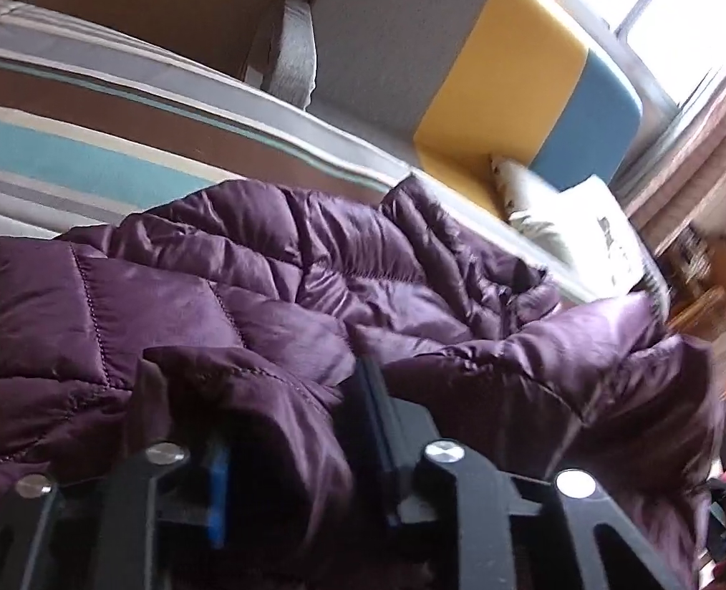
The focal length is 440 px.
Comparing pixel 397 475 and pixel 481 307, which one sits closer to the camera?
pixel 397 475

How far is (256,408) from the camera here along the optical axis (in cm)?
9.2

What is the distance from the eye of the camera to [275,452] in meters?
0.089

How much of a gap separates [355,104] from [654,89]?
1330 millimetres

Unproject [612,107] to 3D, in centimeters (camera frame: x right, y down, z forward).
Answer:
(81.3, -55.9, 115.0)

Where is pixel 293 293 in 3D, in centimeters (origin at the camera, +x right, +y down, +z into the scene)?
(-3.1, -0.1, 19.7)

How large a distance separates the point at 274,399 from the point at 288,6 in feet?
2.867

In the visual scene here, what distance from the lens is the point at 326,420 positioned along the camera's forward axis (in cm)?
10.3

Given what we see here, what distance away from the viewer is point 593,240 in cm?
89.1

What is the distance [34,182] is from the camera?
7.01 inches

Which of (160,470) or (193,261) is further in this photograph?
(193,261)

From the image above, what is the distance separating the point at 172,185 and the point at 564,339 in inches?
8.59

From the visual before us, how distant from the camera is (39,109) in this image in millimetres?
206

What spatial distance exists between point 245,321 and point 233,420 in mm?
74

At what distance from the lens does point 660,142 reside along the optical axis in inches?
56.78

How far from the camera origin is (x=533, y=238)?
84.2cm

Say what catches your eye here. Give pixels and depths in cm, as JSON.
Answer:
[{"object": "white cushion", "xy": [571, 213], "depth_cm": 91.2}]

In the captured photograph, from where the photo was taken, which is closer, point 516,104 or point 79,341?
point 79,341
